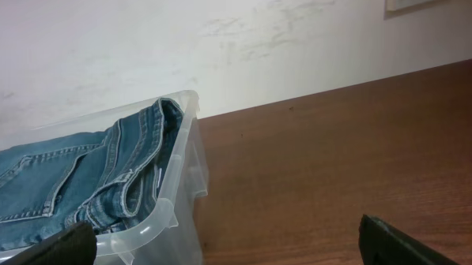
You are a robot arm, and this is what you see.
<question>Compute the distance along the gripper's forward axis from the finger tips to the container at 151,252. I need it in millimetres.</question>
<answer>87 mm.</answer>
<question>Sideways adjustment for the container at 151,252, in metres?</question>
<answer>Left: 0.056 m.</answer>
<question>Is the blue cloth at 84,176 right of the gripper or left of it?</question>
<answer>Left.</answer>
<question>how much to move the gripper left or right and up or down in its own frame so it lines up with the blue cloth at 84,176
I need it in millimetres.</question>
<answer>Left: 150 mm, down: 85 mm.</answer>
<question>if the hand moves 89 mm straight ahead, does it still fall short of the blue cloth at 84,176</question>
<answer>Yes.</answer>
